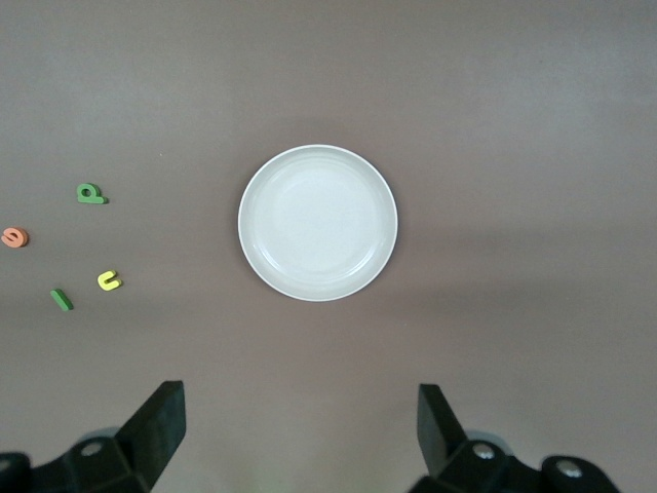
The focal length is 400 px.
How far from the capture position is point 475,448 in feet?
0.344

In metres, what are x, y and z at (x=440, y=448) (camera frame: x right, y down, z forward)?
(0.033, 0.060, 0.118)

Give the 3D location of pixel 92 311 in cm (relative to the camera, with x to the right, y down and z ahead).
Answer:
(-32.6, 8.7, 54.0)

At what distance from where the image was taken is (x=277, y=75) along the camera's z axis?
47.6 centimetres

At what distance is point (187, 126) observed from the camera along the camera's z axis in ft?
1.598

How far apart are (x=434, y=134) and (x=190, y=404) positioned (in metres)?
0.506

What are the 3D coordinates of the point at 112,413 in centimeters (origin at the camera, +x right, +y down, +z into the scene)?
(-32.1, 24.2, 57.7)

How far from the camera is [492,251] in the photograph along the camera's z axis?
53.2cm

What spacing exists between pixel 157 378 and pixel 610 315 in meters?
0.650

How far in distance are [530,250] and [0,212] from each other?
2.279 feet

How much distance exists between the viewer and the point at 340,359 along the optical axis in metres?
0.565

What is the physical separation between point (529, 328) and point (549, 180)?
0.677 ft

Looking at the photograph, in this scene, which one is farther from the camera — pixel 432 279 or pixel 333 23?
pixel 432 279

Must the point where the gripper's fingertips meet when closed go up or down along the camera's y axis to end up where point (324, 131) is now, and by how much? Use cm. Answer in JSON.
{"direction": "up", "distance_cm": 20.4}

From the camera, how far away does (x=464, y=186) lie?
512 mm

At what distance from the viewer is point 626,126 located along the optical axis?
1.639 feet

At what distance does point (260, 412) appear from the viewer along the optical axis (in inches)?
22.92

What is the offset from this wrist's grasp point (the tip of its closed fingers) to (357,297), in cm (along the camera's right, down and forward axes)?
(4.7, 0.7, 38.0)

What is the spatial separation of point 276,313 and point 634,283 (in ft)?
1.637

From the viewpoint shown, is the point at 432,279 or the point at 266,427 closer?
the point at 432,279

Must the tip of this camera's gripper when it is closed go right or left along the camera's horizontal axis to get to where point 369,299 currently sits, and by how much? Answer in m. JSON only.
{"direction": "right", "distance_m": 0.063}

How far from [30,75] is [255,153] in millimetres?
279

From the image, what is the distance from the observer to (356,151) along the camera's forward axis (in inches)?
19.65

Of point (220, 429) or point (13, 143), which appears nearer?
point (13, 143)

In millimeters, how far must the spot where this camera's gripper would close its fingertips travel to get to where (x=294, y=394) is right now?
442
